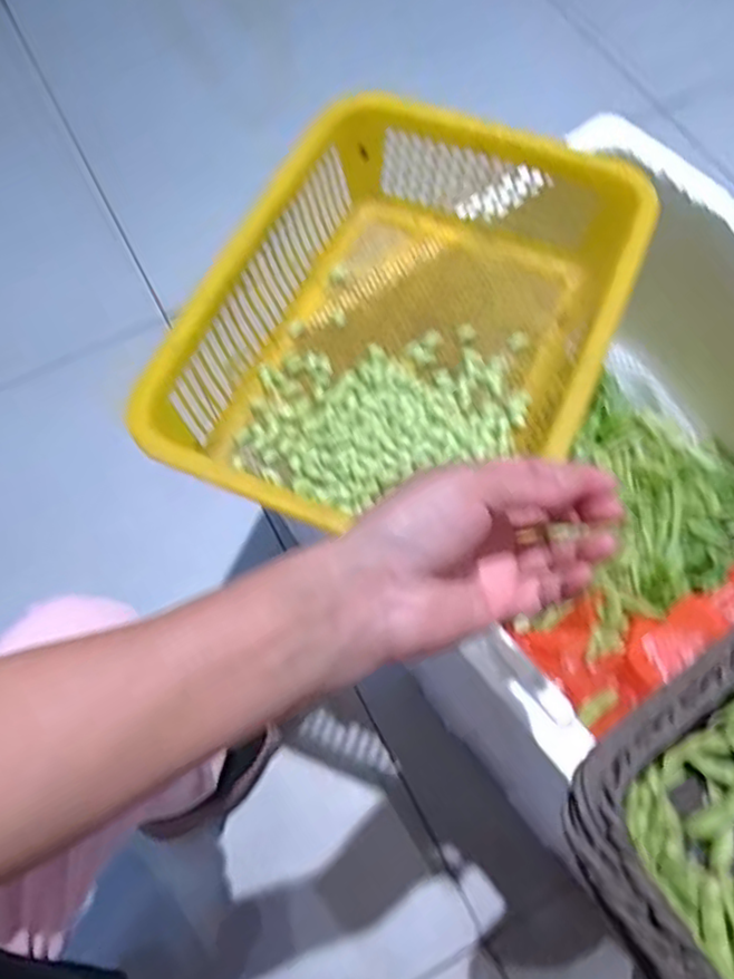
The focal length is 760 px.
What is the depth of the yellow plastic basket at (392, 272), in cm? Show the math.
Endpoints: (474, 118), (317, 527)
Real size ≈ 31.9 cm
Apparent size = sqrt((474 - 317)^2 + (527 - 118)^2) = 438 px
Distance from the camera = focal length * real size / apparent size = 760 * 31.9 / 438 = 55.4 cm
